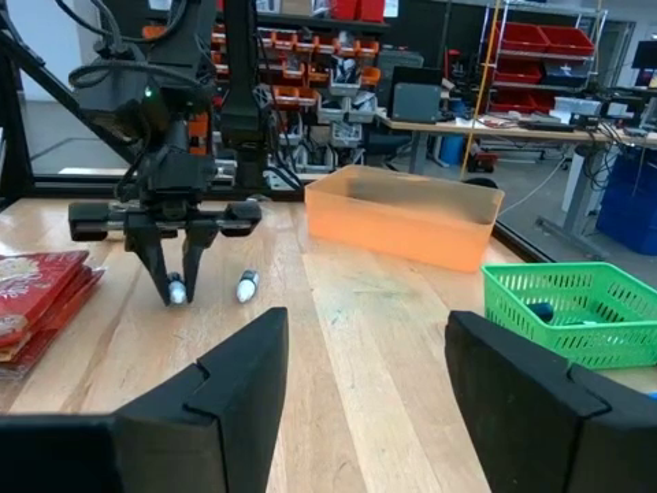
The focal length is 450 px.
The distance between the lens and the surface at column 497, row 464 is 8.1 centimeters.
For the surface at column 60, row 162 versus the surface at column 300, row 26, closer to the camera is the surface at column 300, row 26.
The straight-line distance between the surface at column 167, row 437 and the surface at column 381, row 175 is 72.7 centimeters.
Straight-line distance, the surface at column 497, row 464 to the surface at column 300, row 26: 248.3 centimeters.
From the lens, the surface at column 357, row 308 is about 46.8 centimeters away.
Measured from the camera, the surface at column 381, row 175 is 75.0 centimeters away.
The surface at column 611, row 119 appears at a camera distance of 275.9 centimeters.
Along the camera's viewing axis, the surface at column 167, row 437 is 4.4 centimeters out.
